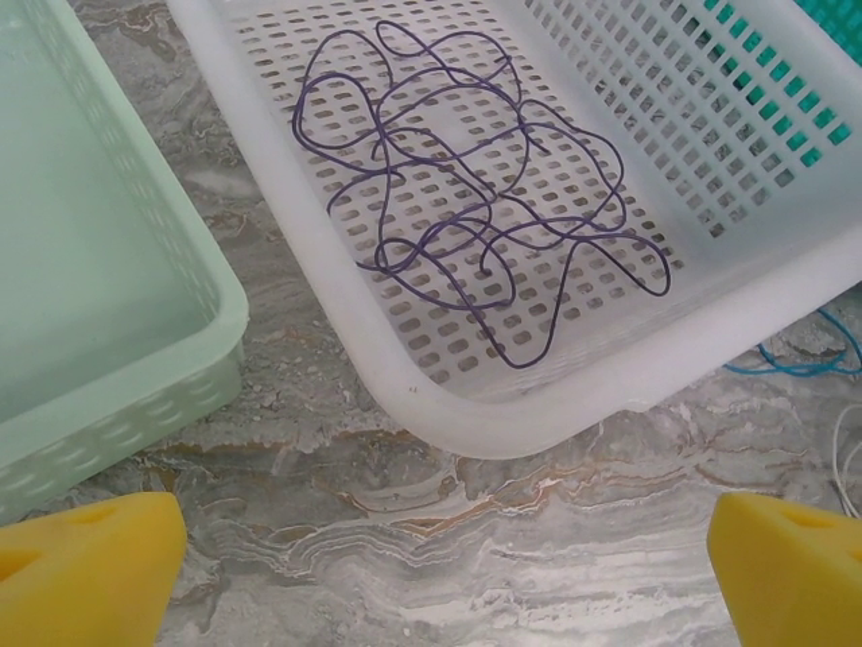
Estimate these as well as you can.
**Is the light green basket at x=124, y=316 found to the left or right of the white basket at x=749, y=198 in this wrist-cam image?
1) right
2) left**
2)

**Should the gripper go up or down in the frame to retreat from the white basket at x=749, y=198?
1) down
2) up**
1)

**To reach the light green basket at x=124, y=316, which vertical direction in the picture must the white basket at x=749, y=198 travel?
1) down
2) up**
1)

